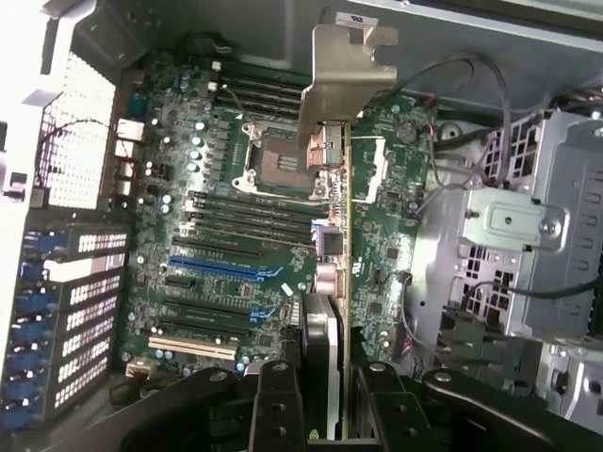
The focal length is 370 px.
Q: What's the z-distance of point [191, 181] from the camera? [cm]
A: It's roughly 37.2 centimetres from the lens.
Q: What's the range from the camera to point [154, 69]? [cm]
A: It's 36.8 centimetres away.
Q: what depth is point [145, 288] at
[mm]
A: It's 373 millimetres away.
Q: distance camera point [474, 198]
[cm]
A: I'd estimate 30.3 centimetres.
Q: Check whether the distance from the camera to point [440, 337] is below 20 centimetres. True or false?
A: False.
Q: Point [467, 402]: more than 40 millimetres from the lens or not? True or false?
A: True.
